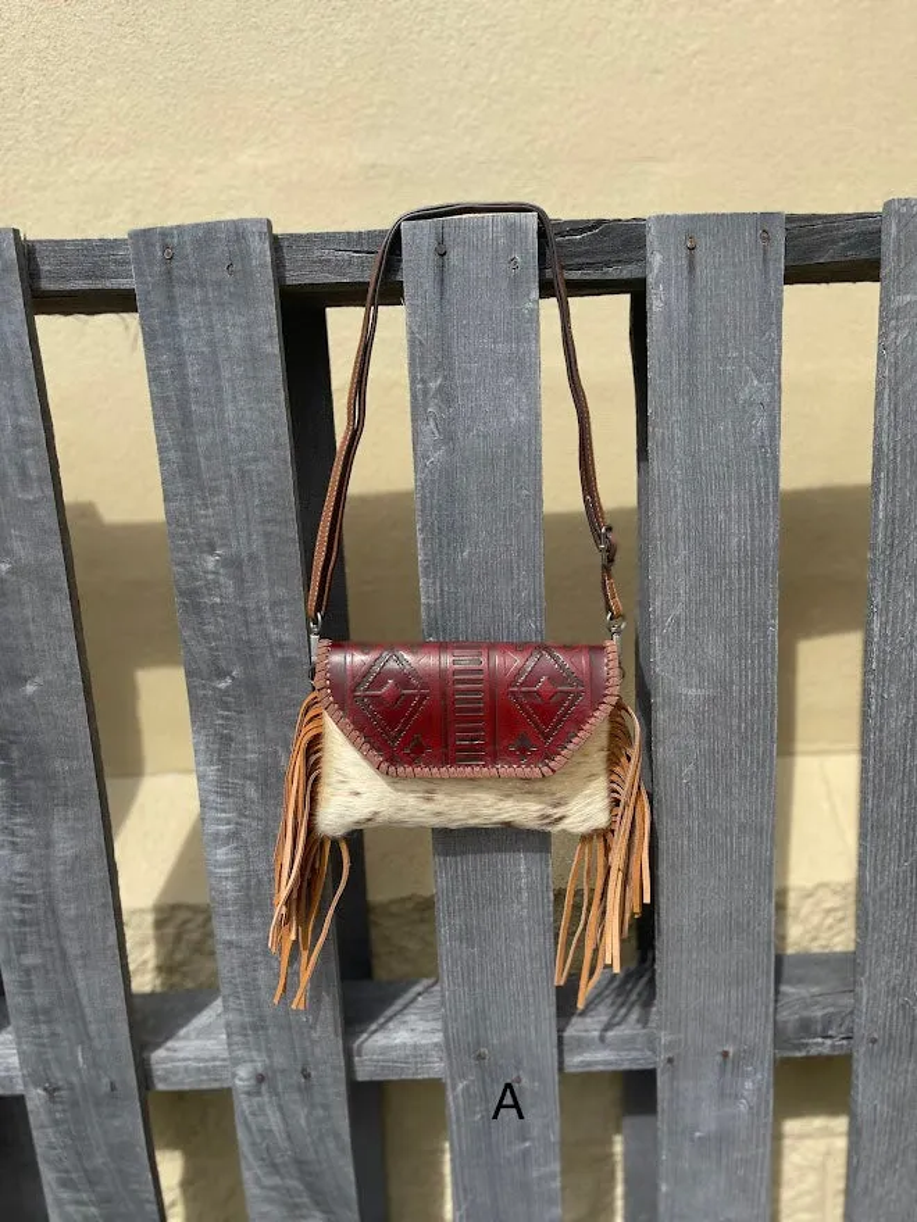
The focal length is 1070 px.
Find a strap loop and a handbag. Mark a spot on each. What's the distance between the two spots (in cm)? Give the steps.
Strap loop: pixel (361, 382), depth ≈ 80.8 cm
Handbag: pixel (463, 725), depth ≈ 80.8 cm
Difference across the image ≈ 27.1 cm
Depth difference = 80.8 - 80.8 = 0.0 cm
Total distance = sqrt(difference across the image^2 + depth difference^2) = sqrt(27.1^2 + 0.0^2) = 27.1 cm
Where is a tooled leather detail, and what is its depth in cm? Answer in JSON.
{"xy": [466, 704], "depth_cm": 80.3}
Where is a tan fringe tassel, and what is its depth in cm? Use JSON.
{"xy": [302, 858], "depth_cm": 85.0}
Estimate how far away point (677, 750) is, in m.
0.87
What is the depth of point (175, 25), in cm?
105.6
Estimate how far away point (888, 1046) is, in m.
0.93
